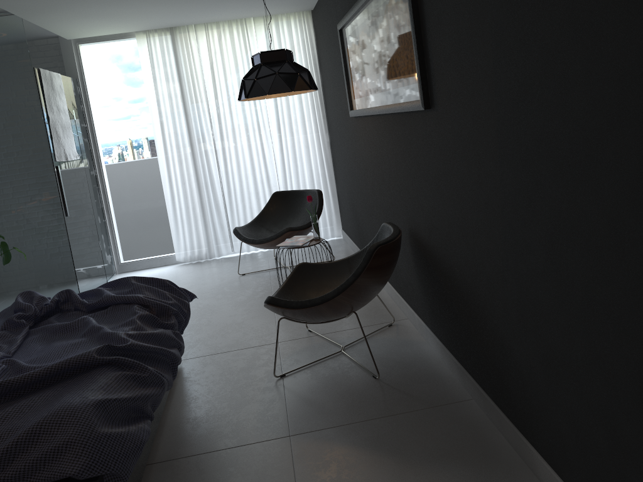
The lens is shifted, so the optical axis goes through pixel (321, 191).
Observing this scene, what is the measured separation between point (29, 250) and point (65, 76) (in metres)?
1.74

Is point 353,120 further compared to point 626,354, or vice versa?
point 353,120

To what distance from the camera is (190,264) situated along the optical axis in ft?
19.6

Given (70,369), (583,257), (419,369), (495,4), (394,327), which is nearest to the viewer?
(583,257)

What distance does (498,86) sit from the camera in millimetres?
1822

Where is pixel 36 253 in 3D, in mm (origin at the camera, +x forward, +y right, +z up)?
(4742, -2440, -533)

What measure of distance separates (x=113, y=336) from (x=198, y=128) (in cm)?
381

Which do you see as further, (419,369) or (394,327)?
(394,327)

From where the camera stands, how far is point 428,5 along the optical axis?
236cm

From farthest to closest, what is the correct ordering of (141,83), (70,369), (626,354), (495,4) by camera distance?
1. (141,83)
2. (70,369)
3. (495,4)
4. (626,354)

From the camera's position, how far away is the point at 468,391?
260 cm

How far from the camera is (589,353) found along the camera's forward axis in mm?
1521

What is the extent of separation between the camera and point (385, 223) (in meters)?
3.33

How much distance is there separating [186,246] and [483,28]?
476 centimetres

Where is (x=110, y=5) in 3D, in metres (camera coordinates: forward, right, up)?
(4.46, -1.69, 1.49)

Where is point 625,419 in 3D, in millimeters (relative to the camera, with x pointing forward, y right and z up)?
(1403, 770, -577)

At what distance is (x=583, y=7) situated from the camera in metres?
1.31

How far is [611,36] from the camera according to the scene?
1231 millimetres

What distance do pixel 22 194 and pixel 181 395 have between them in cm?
266

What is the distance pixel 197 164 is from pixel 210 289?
1574 millimetres

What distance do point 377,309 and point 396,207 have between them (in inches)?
31.8

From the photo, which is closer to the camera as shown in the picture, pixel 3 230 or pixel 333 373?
pixel 333 373

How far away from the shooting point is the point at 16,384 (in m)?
2.04
